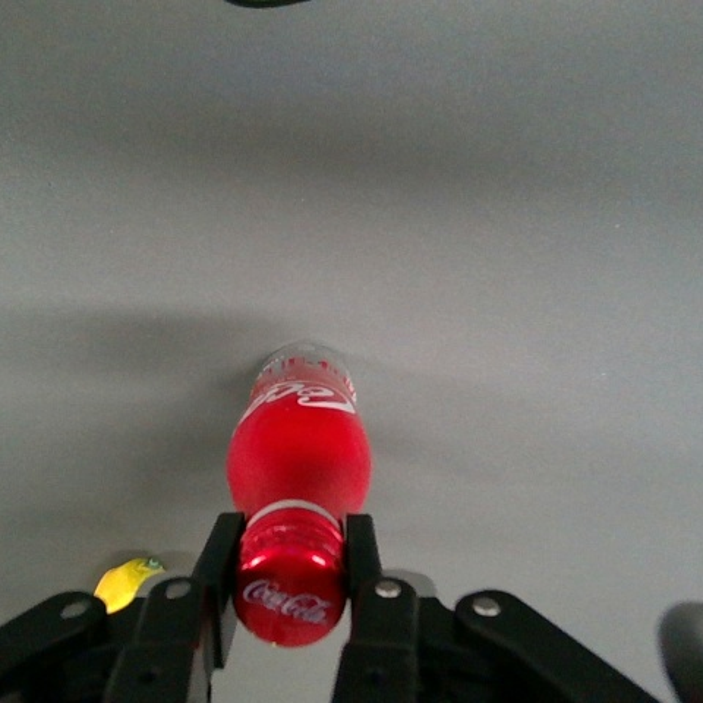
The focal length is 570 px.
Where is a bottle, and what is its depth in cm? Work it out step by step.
Pixel: (298, 465)
Edges: (232, 494), (366, 494)
Apparent size = 366 - 232 = 134 px
Physical size ≈ 4.2 cm
Distance from the camera = focal length · physical size / apparent size = 570 · 4.2 / 134 = 17.9 cm
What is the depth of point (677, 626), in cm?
34.3
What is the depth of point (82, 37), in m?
0.260
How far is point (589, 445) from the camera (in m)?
0.316
